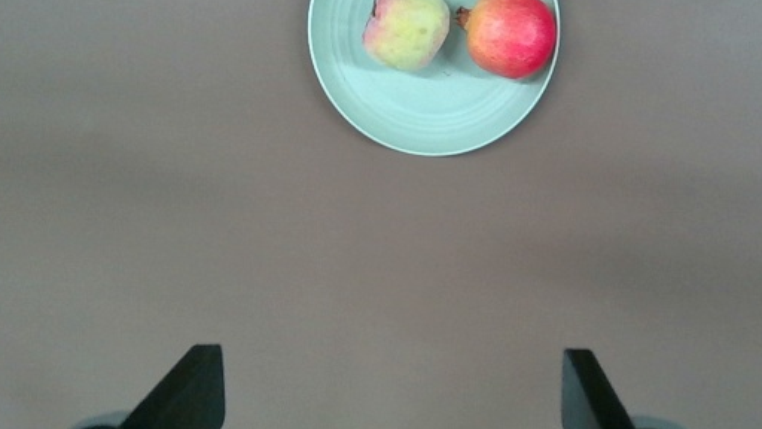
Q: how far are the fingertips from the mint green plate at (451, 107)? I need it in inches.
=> 15.8
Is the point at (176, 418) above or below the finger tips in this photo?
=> below
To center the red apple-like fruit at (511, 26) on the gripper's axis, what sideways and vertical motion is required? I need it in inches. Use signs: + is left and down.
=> (-3.0, -5.0)
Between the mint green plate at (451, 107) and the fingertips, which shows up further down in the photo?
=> the fingertips
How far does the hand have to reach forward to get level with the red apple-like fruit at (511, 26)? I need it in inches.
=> 13.0
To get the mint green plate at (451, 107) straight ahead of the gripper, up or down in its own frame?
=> up
